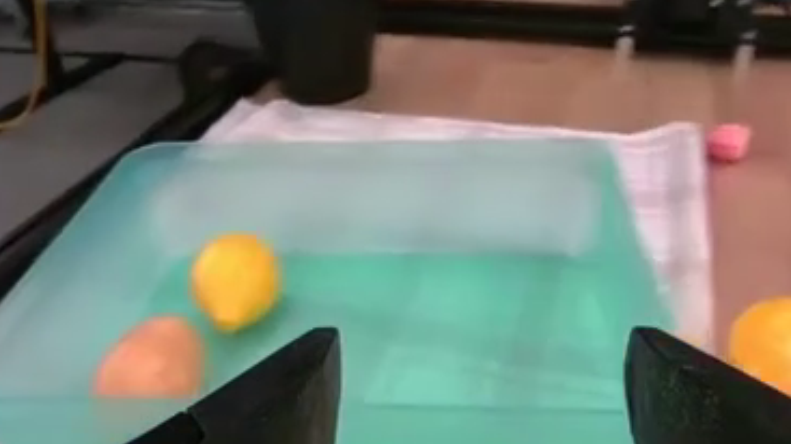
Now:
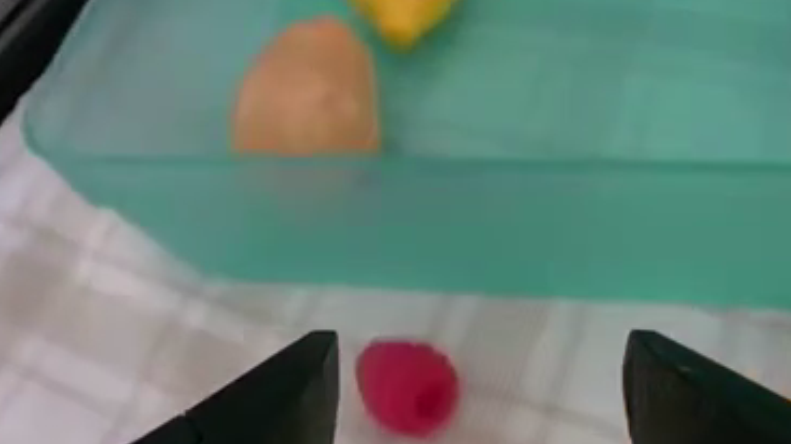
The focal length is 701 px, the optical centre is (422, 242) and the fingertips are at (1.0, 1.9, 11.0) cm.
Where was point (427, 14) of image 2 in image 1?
[250, 312]
